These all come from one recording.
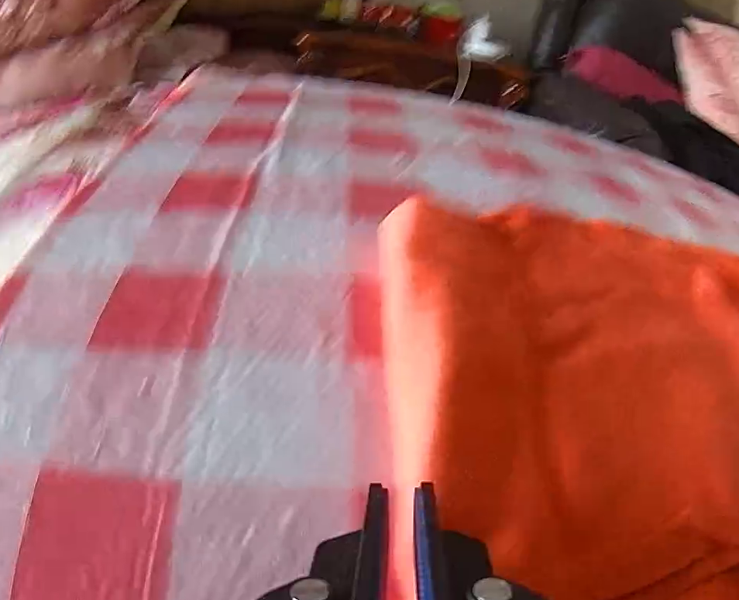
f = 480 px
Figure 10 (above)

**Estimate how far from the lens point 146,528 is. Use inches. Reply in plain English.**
The camera is separated from point 146,528 by 4.8 inches.

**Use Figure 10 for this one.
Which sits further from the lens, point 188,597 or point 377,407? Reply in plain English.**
Checking point 377,407 against point 188,597, the farther from the camera turns out to be point 377,407.

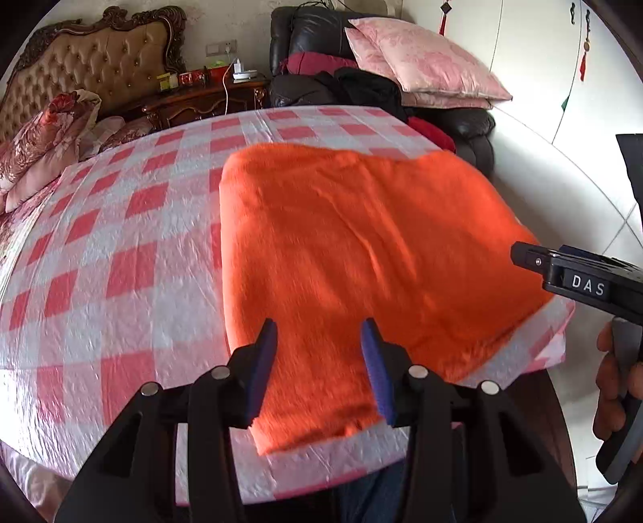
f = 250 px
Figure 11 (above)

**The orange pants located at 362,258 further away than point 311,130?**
No

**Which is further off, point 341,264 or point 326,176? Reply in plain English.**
Ranking point 341,264 and point 326,176 by depth, the farther comes out as point 326,176.

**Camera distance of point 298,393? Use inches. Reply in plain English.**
Relative to the camera, point 298,393 sits at a depth of 3.8 inches.

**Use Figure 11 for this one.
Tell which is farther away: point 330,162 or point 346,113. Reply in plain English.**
Looking at point 330,162 and point 346,113, the one further back is point 346,113.

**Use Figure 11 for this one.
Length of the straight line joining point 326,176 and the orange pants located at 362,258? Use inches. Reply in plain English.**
The orange pants located at 362,258 lies at a distance from point 326,176 of about 3.1 inches.

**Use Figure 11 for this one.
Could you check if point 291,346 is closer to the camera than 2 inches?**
No

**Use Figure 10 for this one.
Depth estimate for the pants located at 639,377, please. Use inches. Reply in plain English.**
The pants located at 639,377 appears at a camera distance of 7.2 inches.

